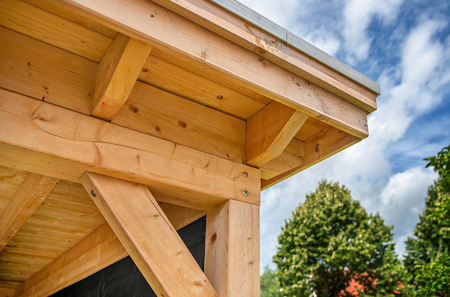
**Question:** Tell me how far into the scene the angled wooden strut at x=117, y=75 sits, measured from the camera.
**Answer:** 1.43 m

